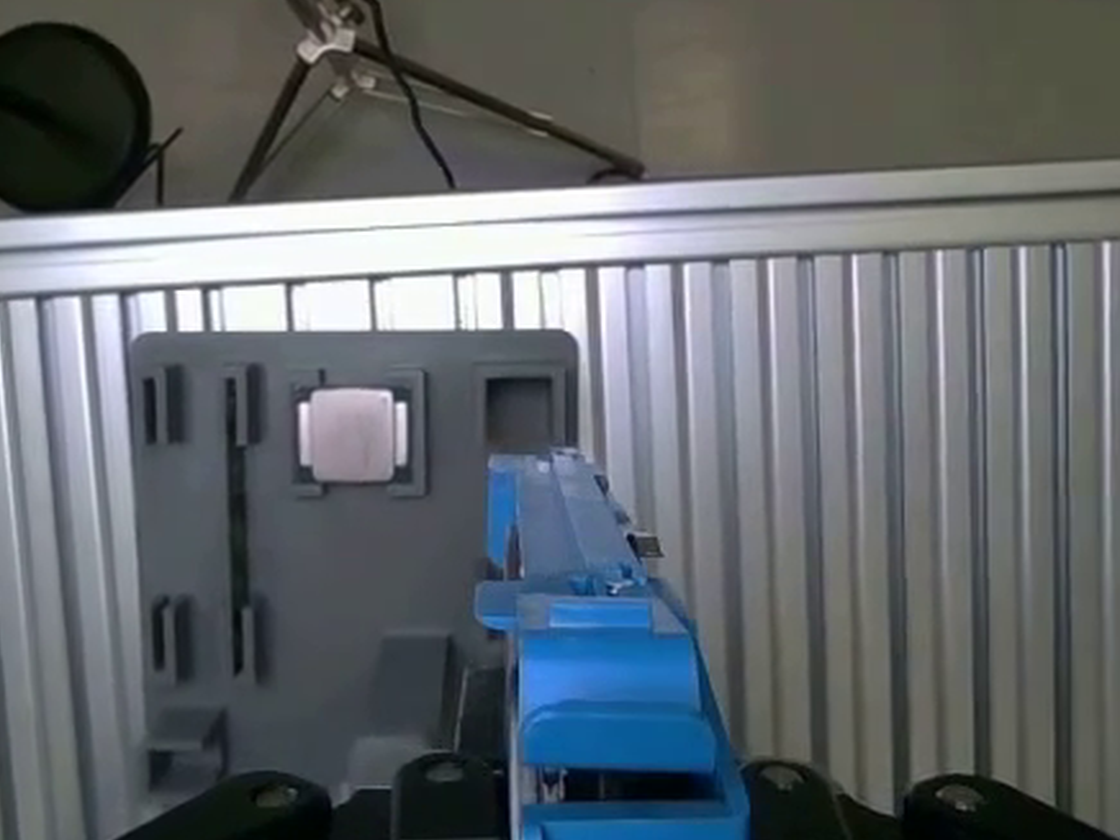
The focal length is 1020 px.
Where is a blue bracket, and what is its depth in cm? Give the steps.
Position in the image: (628, 795)
Opposite edges: (508, 734), (711, 701)
Span in the image = √((711 - 508)² + (734 - 701)²) = 206 px
Physical span ≈ 2.2 cm
Distance from the camera = focal length × physical span / span in the image = 1020 × 2.2 / 206 = 10.9 cm
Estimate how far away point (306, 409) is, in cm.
45.4
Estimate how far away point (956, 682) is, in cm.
48.5
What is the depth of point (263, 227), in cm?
46.8
